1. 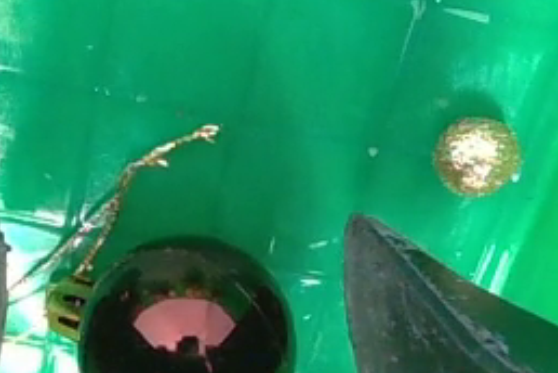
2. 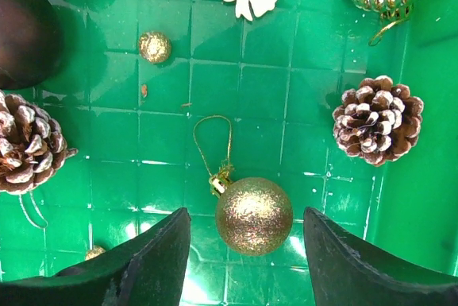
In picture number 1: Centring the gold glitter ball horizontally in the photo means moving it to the left.
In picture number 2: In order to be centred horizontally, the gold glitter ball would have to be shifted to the right.
